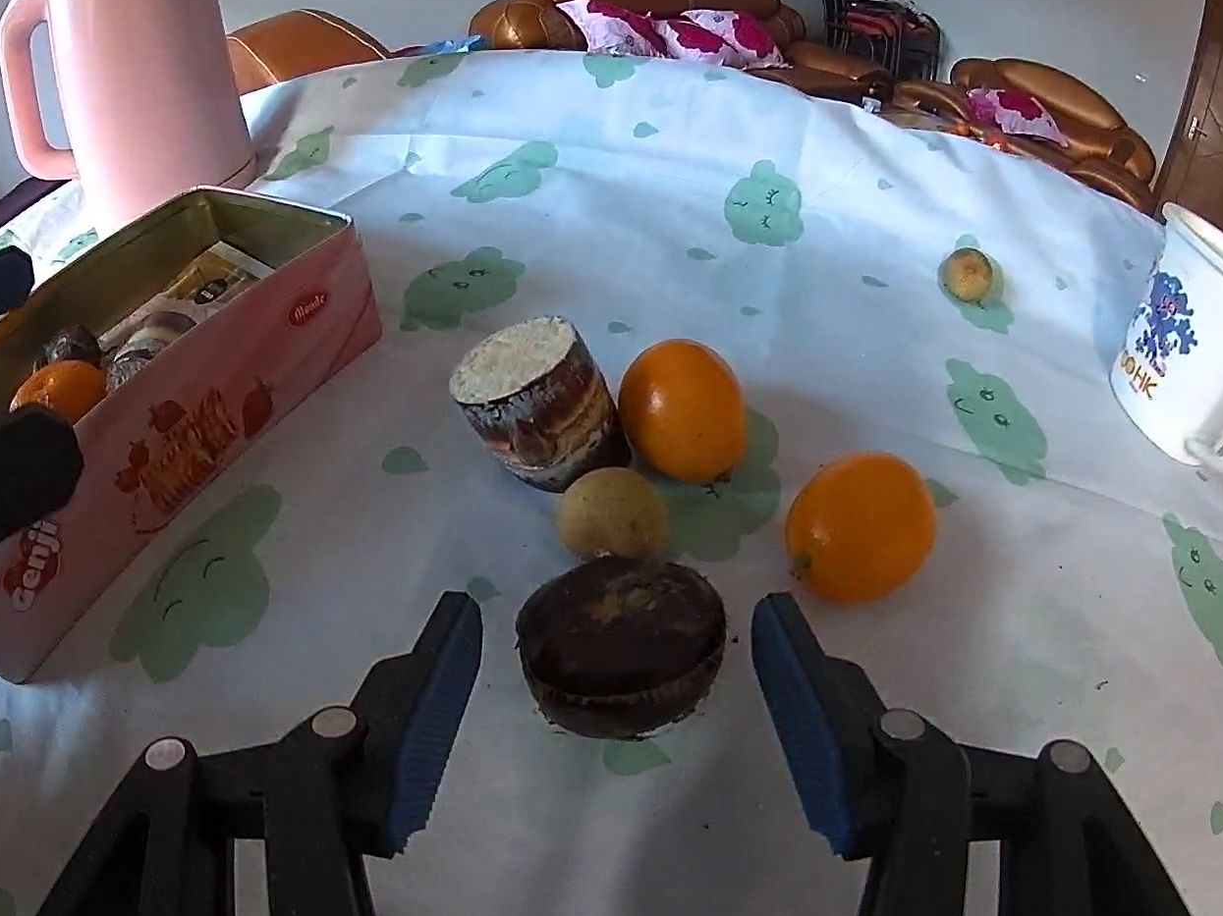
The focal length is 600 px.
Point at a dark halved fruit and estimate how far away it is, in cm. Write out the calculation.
Pixel: (622, 648)
Opposite edges: (516, 647), (724, 647)
Apparent size = 724 - 516 = 208 px
Real size ≈ 4.0 cm
Distance from the camera = focal length × real size / apparent size = 600 × 4.0 / 208 = 11.5 cm
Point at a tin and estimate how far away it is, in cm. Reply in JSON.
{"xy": [214, 403], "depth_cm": 15.8}
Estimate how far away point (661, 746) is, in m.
0.12
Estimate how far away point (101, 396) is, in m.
0.16
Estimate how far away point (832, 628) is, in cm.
14.0
